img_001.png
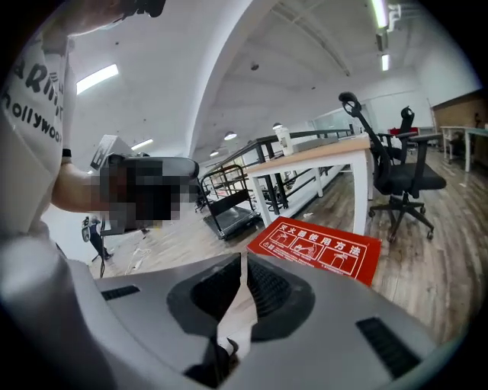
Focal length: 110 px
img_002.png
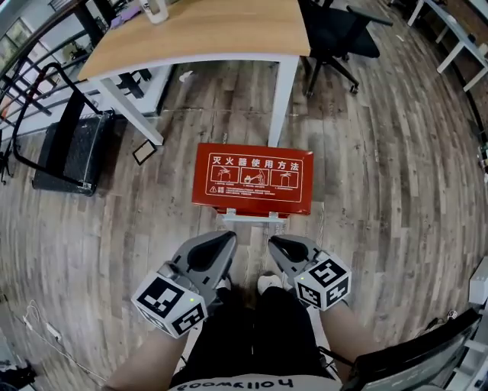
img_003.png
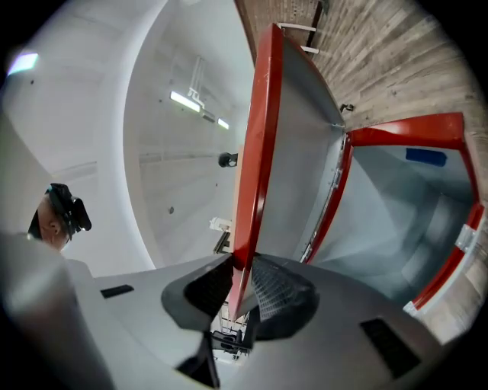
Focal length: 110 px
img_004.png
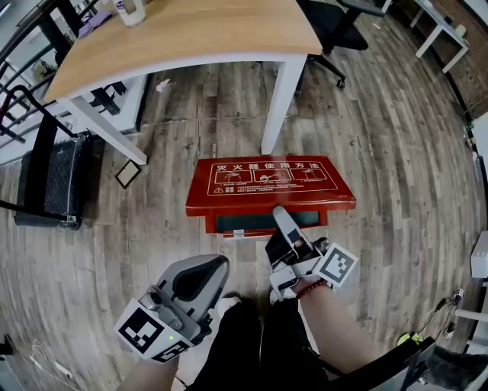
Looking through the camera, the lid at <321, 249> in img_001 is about 0.246 m away.
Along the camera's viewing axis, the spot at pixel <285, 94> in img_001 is 3.901 m out.
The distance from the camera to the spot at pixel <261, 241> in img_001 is 0.385 m.
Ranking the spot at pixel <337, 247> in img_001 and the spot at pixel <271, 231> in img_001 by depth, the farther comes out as the spot at pixel <271, 231> in img_001.
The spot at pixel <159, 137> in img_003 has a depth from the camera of 2.440 m.
